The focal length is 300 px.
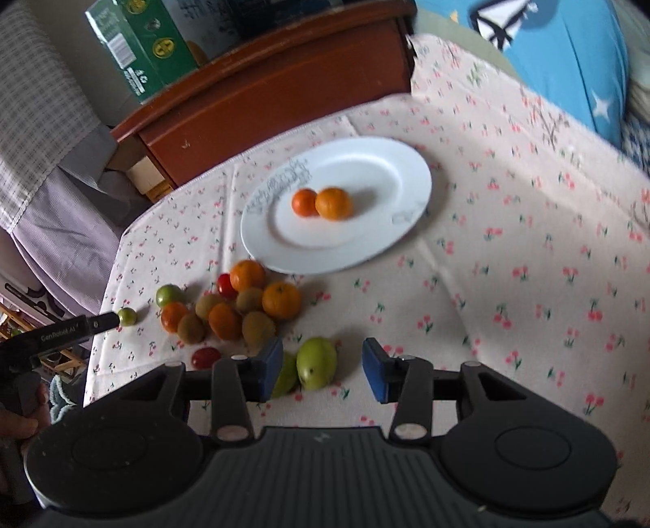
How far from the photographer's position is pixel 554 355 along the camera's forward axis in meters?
0.150

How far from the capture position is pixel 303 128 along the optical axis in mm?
435

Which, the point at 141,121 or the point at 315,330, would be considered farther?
the point at 141,121

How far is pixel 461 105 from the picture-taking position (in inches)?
12.20

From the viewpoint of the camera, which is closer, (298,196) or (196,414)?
(196,414)

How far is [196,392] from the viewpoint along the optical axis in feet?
0.274

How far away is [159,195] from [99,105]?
1.263ft

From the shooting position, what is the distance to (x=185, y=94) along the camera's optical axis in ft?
1.135

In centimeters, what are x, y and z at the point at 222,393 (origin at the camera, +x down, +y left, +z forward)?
(3.1, 2.5, 7.2)

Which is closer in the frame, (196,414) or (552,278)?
(552,278)

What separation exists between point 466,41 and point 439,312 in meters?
0.293

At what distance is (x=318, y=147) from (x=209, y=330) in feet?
0.850

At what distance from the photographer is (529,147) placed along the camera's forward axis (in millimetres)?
224

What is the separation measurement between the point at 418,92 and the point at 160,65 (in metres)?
0.384

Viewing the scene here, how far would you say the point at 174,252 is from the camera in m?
0.378

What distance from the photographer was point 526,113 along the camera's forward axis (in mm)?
203

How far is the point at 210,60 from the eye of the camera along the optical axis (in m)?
0.348

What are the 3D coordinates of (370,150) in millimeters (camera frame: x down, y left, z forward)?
(-145, -59, 335)

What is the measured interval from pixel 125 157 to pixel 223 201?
44.3cm

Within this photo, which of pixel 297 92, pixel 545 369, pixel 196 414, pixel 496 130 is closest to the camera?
pixel 545 369

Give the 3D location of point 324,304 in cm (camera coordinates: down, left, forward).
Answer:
(2.5, -0.3, 24.4)

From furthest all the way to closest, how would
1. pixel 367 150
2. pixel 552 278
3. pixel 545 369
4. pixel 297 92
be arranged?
pixel 297 92, pixel 367 150, pixel 552 278, pixel 545 369

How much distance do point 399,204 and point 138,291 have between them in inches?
13.57
